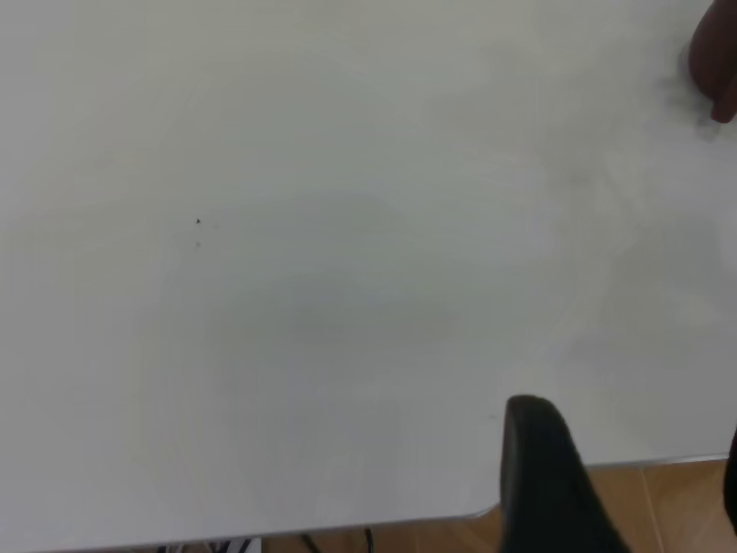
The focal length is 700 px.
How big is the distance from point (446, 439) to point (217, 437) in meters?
0.15

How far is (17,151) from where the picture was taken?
1.862ft

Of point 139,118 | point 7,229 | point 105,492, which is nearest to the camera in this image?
point 105,492

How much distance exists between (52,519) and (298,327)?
197mm

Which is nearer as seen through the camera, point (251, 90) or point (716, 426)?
point (716, 426)

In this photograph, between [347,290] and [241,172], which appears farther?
[241,172]

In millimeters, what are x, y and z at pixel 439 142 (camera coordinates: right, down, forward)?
(50, -114, 565)

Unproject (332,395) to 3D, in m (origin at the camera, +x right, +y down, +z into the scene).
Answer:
(-0.030, 0.075, 0.479)

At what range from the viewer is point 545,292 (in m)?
0.51

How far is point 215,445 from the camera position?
0.47 meters

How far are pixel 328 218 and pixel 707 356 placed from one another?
0.936ft

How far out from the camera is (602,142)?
56.2 centimetres

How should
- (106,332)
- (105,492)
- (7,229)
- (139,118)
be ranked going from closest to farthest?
(105,492) < (106,332) < (7,229) < (139,118)

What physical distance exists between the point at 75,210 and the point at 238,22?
0.22 m

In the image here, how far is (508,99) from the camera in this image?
22.91 inches

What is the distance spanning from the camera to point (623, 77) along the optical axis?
1.932 feet

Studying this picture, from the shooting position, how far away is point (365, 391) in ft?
1.57

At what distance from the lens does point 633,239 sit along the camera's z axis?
0.53 m

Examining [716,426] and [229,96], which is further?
[229,96]

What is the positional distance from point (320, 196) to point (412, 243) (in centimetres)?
8.2

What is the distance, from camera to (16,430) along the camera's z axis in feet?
1.55

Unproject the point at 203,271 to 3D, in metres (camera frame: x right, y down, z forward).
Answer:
(-0.127, -0.010, 0.520)

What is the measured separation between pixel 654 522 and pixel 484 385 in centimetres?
97.1
